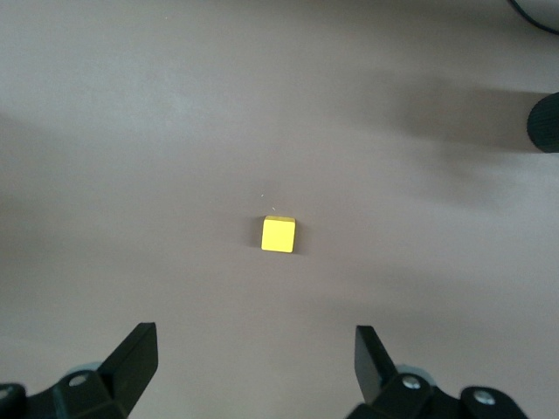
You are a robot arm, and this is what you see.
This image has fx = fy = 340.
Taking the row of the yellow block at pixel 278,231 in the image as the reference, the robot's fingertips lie below it.
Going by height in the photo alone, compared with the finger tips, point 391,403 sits lower.
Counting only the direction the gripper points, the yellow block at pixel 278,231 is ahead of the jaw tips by 37.2 centimeters.
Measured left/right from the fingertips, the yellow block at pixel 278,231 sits 0.9 centimeters right.
